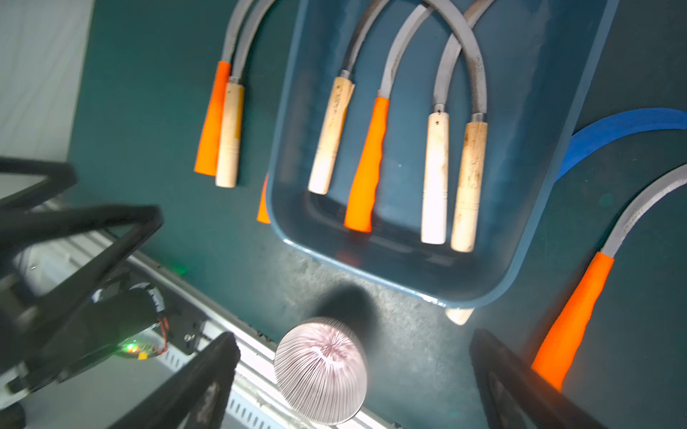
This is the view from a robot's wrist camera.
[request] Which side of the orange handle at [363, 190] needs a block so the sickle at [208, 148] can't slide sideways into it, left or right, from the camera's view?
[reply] Left
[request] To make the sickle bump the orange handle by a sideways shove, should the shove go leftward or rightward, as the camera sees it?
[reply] Rightward
